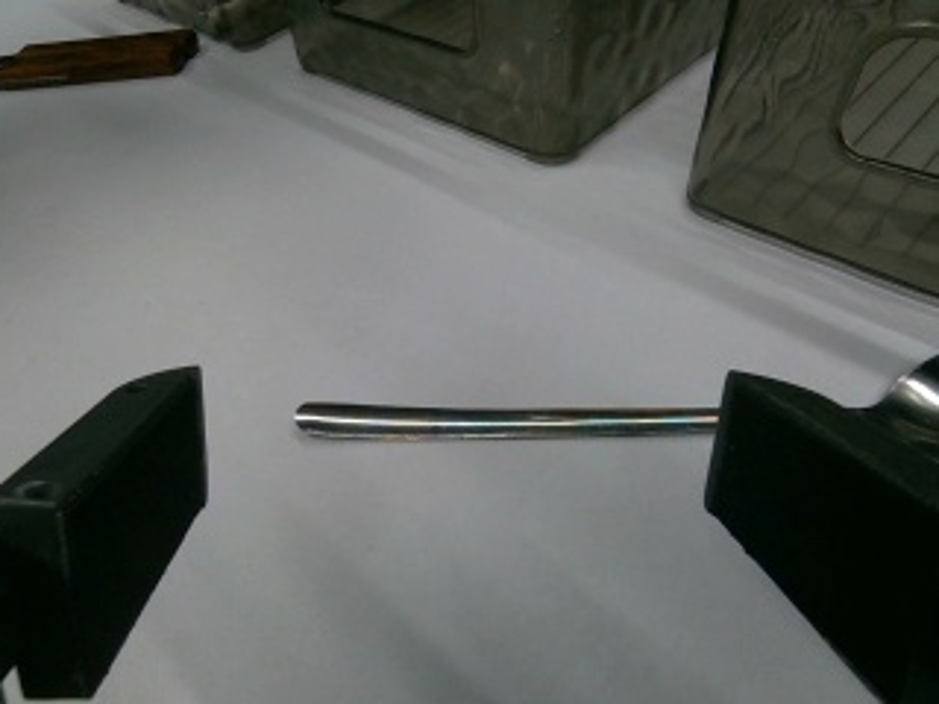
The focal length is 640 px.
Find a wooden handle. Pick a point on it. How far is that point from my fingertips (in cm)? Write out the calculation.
Where the fingertips would meet: at (443, 389), depth ≈ 11.2 cm
Wooden handle: at (139, 54), depth ≈ 31.2 cm
Forward = object depth - fingertip depth = 31.2 - 11.2 = 20.0 cm
Right of the fingertips ≈ -13.3 cm
Down from the fingertips ≈ -15.3 cm
Total distance = sqrt(forward^2 + right^2 + down^2) = sqrt(20.0^2 + (-13.3)^2 + (-15.3)^2) = 28.5 cm
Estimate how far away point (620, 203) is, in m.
0.201
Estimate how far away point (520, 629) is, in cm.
12.2
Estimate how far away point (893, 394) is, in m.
0.140
